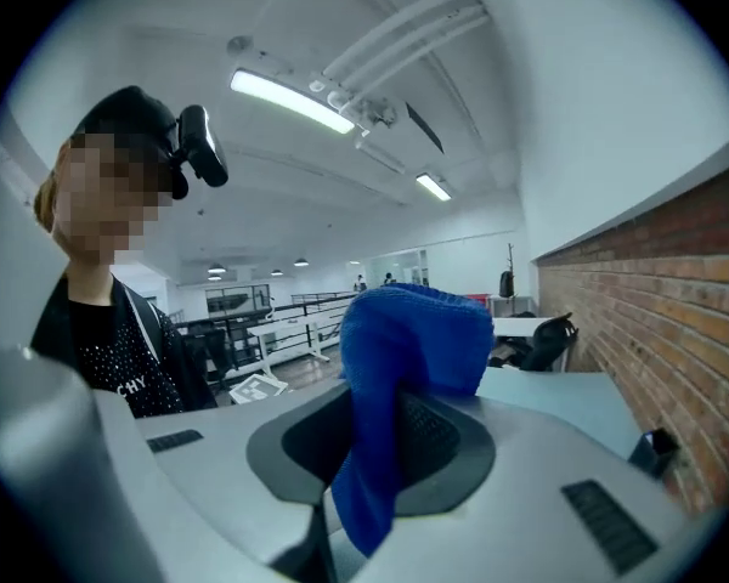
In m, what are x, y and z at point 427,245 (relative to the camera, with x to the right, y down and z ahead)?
(1.646, -1.209, 4.597)

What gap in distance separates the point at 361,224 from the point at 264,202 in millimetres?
2909

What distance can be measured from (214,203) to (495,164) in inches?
211.92

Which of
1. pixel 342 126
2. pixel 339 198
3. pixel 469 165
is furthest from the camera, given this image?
pixel 339 198

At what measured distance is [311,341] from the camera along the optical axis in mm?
3577

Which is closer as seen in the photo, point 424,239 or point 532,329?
point 532,329

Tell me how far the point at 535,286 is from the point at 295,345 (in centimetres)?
521.5

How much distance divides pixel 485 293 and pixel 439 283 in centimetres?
118.1

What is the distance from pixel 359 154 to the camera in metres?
2.61

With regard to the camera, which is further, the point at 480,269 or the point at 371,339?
the point at 480,269

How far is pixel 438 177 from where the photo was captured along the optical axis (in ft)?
9.70

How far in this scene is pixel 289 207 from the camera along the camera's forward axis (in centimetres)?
391.3

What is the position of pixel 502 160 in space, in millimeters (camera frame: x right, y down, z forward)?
(2313, -2234, 2237)

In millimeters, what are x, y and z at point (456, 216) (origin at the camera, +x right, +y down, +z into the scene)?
(2234, -1842, 4004)

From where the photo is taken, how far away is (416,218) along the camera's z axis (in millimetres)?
4648

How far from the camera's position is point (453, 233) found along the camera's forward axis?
13.529ft

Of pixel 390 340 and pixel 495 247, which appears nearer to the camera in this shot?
pixel 390 340

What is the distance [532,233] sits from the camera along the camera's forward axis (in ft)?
7.00

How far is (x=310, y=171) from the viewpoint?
2.90 m

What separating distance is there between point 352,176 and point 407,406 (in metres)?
3.97

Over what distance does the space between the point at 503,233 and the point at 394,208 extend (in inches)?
116.29

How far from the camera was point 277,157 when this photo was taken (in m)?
2.38

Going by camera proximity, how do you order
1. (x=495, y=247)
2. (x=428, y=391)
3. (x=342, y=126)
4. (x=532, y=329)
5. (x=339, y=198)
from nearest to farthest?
(x=428, y=391) < (x=532, y=329) < (x=342, y=126) < (x=495, y=247) < (x=339, y=198)
